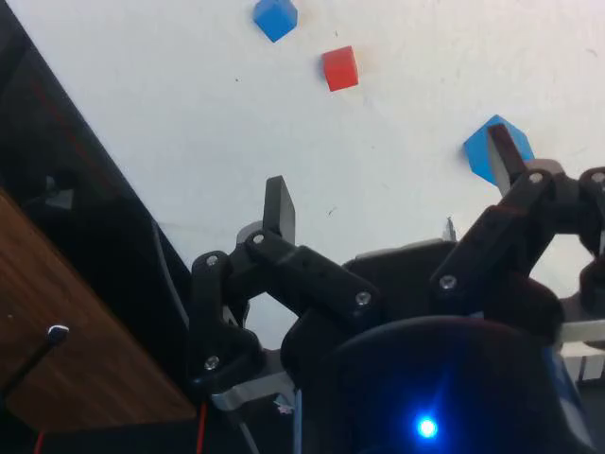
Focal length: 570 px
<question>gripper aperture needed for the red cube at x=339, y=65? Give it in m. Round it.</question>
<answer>0.03 m.</answer>
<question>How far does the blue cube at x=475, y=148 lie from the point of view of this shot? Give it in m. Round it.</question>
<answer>0.65 m.</answer>
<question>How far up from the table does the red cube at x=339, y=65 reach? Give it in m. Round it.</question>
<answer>0.03 m.</answer>
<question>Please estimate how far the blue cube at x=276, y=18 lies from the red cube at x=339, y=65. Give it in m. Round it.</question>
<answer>0.08 m.</answer>
